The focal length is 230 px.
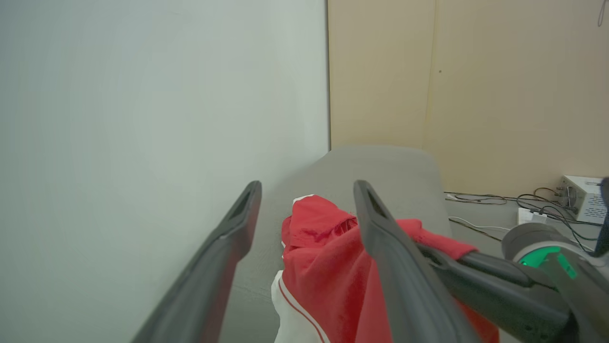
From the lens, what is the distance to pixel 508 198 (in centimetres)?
111.5
